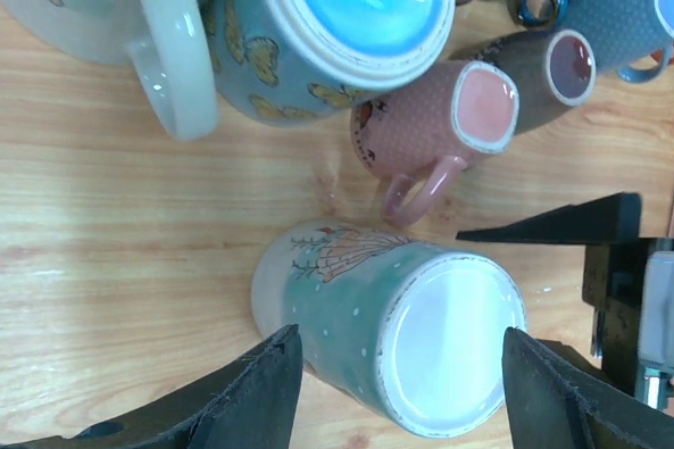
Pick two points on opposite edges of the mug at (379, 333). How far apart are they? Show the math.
Physical size ≈ 6.8 cm
Edges: (358, 401), (409, 239)
Size in the image = √((409 - 358)² + (401 - 239)²) = 170 px
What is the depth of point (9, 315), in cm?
22.7
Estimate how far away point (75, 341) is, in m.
0.24
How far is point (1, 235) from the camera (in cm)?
22.3
